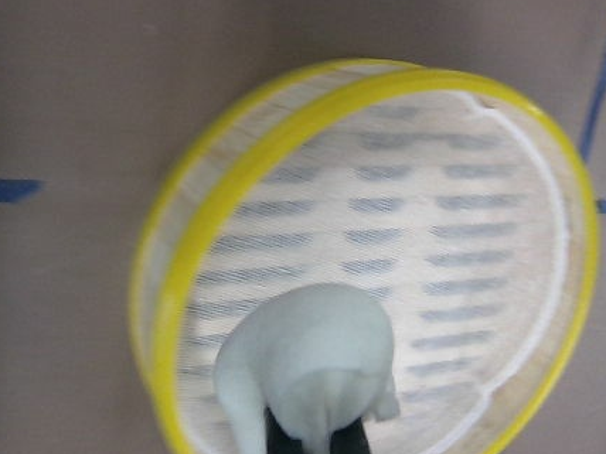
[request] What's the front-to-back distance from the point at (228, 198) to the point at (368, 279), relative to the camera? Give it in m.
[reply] about 0.09 m
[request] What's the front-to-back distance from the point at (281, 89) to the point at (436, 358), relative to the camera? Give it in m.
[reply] about 0.06 m
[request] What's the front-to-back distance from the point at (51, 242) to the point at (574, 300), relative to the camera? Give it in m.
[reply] about 0.05 m
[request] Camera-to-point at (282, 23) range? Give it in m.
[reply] about 0.29 m
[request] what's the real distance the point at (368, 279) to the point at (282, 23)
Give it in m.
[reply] about 0.13 m
